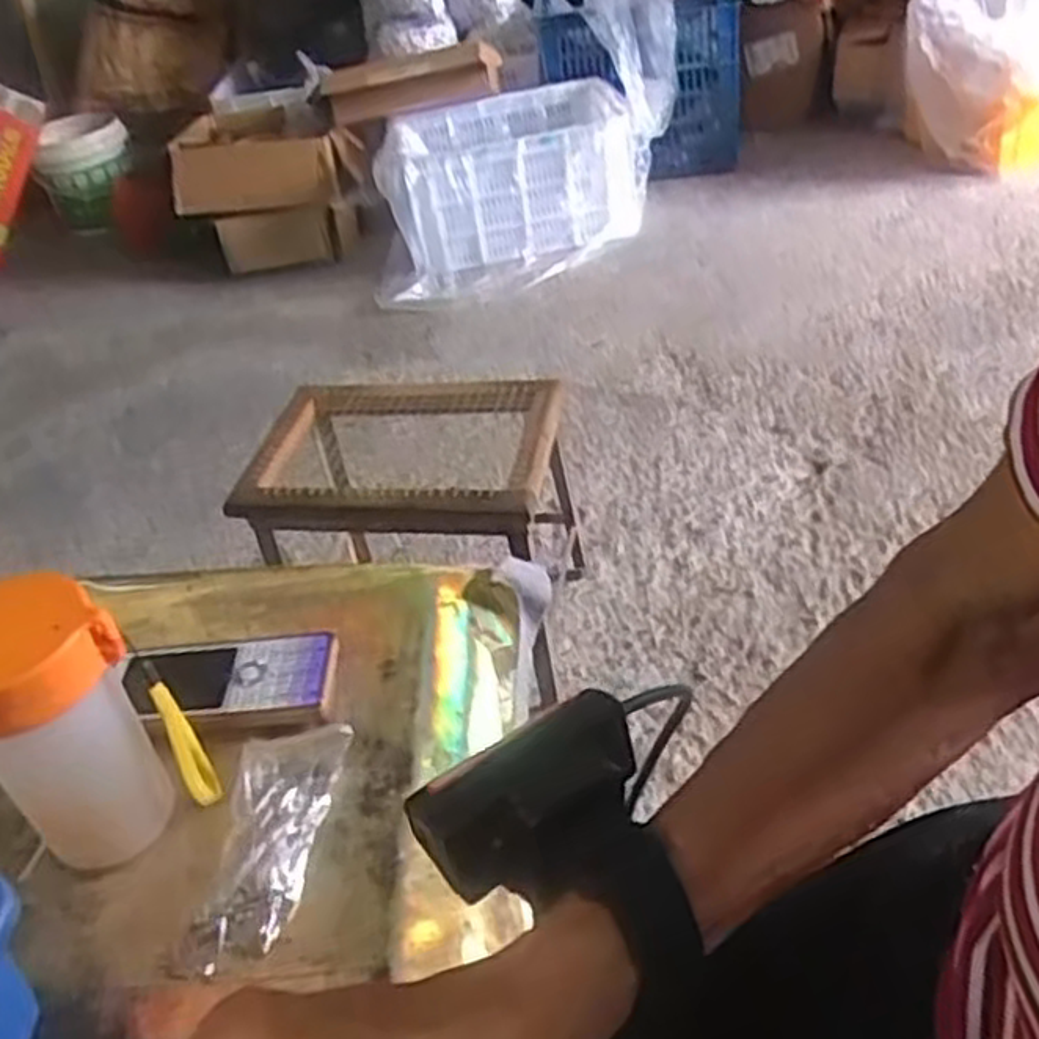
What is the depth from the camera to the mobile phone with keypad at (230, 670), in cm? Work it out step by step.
Edge pixels: (124, 686), (335, 662)
True size across the view ≈ 11.3 cm
Apparent size = √((335 − 124)² + (686 − 662)²) = 212 px
Focal length ≈ 1020 px
Depth = focal length × true size ÷ apparent size = 1020 × 11.3 ÷ 212 = 54.4 cm
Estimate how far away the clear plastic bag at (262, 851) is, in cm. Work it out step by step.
Edge pixels: (302, 732), (222, 974)
True size across the view ≈ 11.6 cm
Apparent size = √((302 − 222)² + (974 − 732)²) = 255 px
Depth = focal length × true size ÷ apparent size = 1020 × 11.6 ÷ 255 = 46.4 cm
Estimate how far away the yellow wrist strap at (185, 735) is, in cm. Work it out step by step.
Edge pixels: (144, 661), (212, 805)
True size across the view ≈ 7.3 cm
Apparent size = √((212 − 144)² + (805 − 661)²) = 159 px
Depth = focal length × true size ÷ apparent size = 1020 × 7.3 ÷ 159 = 46.8 cm
